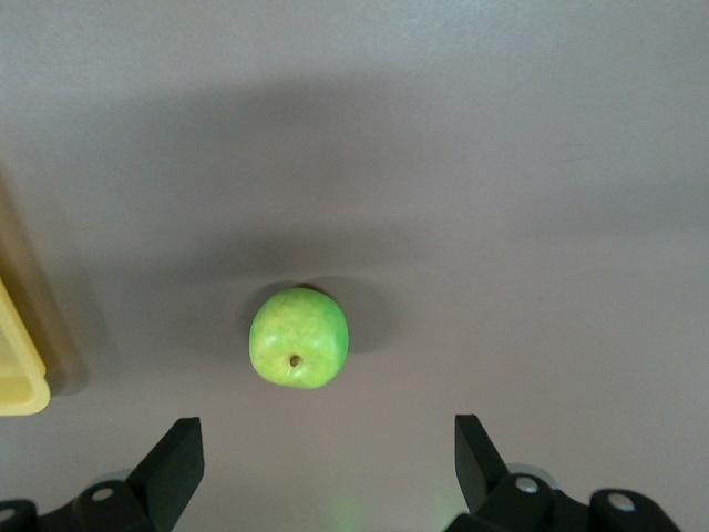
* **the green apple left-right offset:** 0.030m left
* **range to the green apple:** 0.319m
